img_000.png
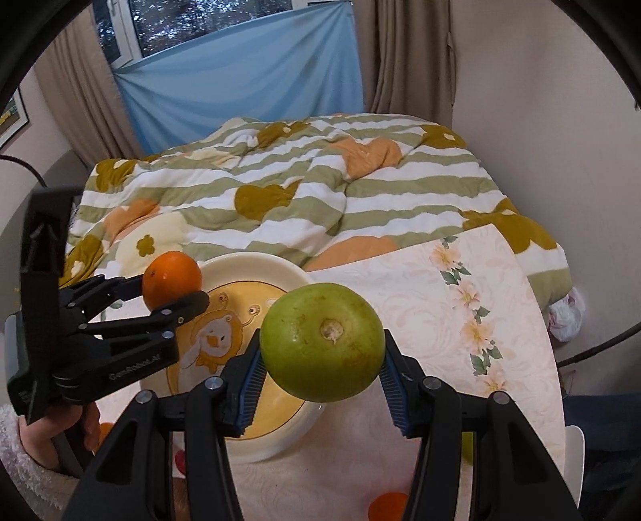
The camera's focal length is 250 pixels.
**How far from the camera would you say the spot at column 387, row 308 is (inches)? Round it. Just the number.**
9

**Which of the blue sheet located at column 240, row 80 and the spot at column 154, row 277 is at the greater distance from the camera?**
blue sheet located at column 240, row 80

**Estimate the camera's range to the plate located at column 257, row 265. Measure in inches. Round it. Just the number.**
10

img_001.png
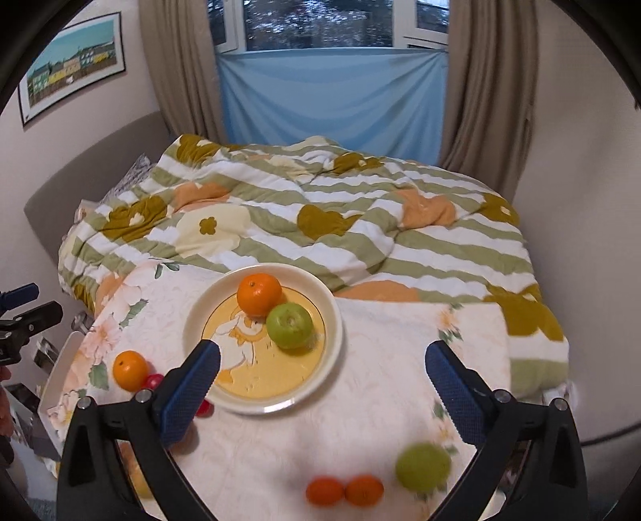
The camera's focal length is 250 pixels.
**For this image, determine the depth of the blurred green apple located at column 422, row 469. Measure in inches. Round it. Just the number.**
6

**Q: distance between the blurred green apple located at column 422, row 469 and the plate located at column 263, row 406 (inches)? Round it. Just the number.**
6

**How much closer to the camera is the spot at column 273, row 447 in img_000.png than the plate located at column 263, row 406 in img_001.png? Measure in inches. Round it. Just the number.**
3

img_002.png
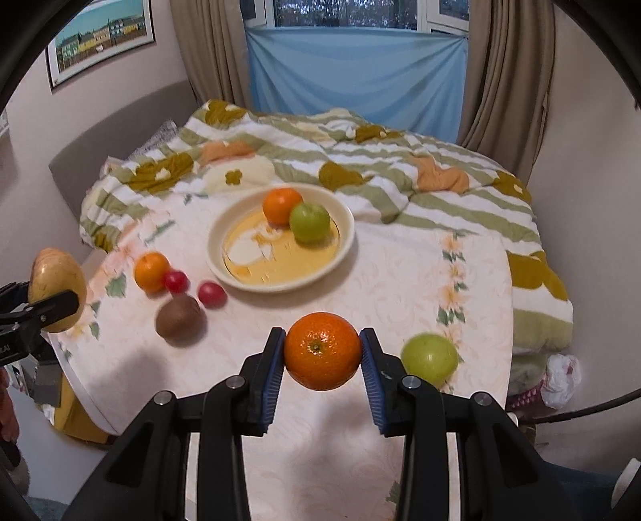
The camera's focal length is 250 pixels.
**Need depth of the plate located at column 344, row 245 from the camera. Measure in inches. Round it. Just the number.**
11

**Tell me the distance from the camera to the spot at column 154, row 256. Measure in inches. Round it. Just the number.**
11

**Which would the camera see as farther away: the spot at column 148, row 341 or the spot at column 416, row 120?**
spot at column 416, row 120

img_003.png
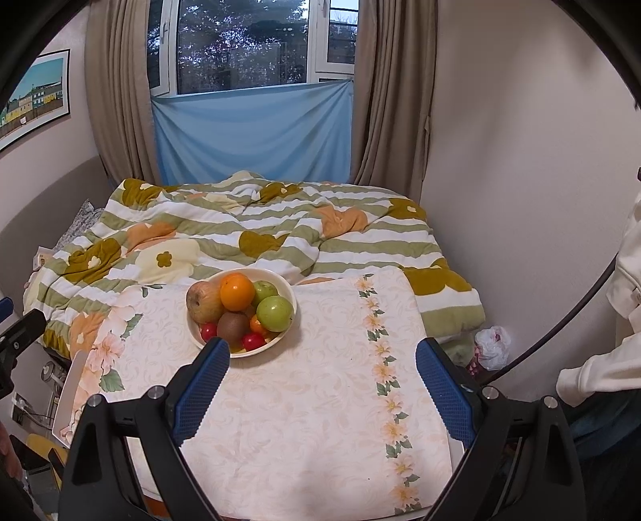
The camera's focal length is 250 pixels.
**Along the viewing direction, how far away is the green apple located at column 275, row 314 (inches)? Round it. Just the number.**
14

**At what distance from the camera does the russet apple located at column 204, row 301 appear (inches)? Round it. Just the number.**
14

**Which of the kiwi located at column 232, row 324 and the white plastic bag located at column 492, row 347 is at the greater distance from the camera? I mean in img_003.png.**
white plastic bag

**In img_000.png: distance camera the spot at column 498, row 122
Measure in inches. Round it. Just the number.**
24

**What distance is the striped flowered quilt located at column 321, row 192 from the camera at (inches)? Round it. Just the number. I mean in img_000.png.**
21

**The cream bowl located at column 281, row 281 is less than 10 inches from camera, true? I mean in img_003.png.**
no

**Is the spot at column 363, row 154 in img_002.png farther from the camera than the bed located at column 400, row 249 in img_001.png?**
yes

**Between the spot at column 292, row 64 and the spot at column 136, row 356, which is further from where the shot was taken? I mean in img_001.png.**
spot at column 292, row 64

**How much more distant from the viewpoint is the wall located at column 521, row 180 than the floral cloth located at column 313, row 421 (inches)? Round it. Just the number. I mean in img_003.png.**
10

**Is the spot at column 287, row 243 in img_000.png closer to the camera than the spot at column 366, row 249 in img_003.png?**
yes

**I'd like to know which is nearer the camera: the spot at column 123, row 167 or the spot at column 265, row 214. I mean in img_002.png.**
spot at column 265, row 214

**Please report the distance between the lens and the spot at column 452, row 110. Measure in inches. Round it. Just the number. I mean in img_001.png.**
34

